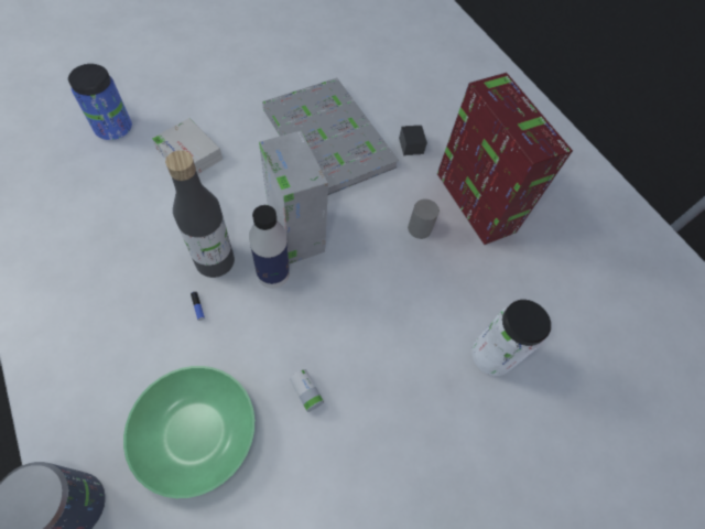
Q1. Distance of the box located at (500, 157) relative to the jar located at (511, 337)? Reply in plain English.
A1. roughly 25.8 centimeters

Q2. Between the point at (176, 197) and the point at (208, 342), how much farther out is the latter? Reply in plain English.
A2. That's about 9.3 centimeters.

Q3. the depth at the point at (683, 179)? Reply in plain English.
A3. Depth: 182.3 centimeters.

Q4. Would you say the book located at (333, 132) or the box located at (500, 157) is farther from the camera? Reply in plain English.
A4. That would be the book.

Q5. I'd like to know which is nearer the camera: the point at (50, 499) or the jar located at (511, 337). Reply in plain English.
A5. The nearer one is the point at (50, 499).

Q6. From the camera, how far is the point at (545, 326)? Reply in plain English.
A6. Close to 58.2 centimeters.

